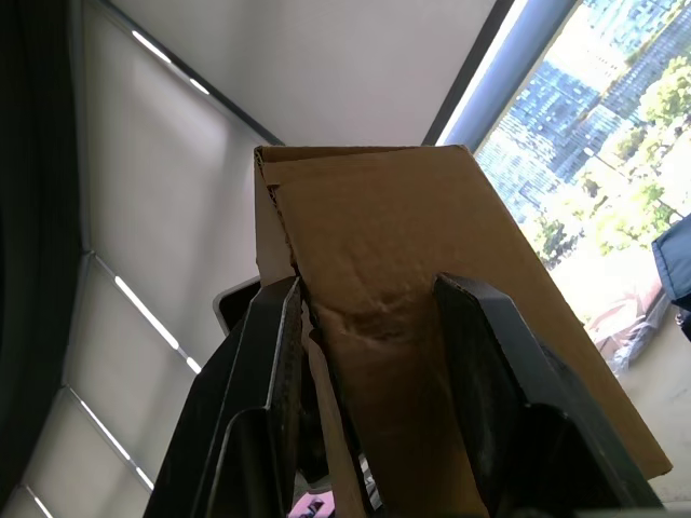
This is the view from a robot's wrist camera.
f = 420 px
### Camera distance of pixel (249, 324), in cm?
From the lens, pixel (249, 324) is about 7.6 cm away.

### Tell me which of pixel (428, 453) and pixel (431, 247) sits nearer to the lens.
From the camera's viewpoint, the closer of pixel (428, 453) and pixel (431, 247) is pixel (428, 453).

### In this picture, how far from the camera is pixel (441, 234), in cm?
Pixel (441, 234) is at a depth of 11.6 cm.

### Is pixel (310, 223) in excess of 20 cm from the lens?
No

### distance camera pixel (407, 253)
(in cm)
Pixel (407, 253) lies at roughly 10.9 cm from the camera.

### the depth at pixel (374, 318), in cm?
Pixel (374, 318) appears at a camera distance of 9.7 cm.

